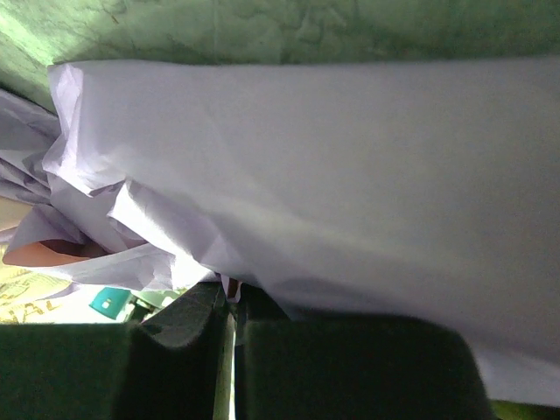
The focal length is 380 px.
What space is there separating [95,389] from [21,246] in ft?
0.39

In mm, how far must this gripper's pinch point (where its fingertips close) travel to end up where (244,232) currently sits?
81

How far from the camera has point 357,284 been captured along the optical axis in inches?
2.47

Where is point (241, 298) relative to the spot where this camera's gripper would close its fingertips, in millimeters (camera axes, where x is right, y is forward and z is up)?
(6, -55, -4)

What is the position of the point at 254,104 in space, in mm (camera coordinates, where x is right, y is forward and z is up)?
(-4, 58, 16)

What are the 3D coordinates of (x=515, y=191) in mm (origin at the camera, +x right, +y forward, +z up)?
(28, 46, 2)

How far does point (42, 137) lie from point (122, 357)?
0.13 meters

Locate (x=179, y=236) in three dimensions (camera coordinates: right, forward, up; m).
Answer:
(-0.023, 0.085, -0.006)

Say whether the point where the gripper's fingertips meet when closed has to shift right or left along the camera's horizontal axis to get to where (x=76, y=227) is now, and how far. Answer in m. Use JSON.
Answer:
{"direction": "left", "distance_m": 0.060}

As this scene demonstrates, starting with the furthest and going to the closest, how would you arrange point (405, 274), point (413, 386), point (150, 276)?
point (150, 276) → point (405, 274) → point (413, 386)

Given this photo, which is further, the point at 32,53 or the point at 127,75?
the point at 32,53

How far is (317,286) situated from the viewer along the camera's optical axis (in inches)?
2.71

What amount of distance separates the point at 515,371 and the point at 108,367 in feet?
0.20

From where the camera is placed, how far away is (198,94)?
0.06 meters

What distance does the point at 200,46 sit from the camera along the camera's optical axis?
0.06 meters

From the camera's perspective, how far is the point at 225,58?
0.196 ft

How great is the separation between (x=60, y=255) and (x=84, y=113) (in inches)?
2.53

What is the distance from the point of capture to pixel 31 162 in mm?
126

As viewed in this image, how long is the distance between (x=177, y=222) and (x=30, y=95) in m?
0.09

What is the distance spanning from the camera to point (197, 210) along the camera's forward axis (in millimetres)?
74

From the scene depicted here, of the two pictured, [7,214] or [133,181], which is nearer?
[133,181]

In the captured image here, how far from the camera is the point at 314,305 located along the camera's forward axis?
7.4 centimetres

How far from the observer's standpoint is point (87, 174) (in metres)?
0.09

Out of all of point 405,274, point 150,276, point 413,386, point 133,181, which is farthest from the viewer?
point 150,276

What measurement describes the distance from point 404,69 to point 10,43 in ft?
0.33
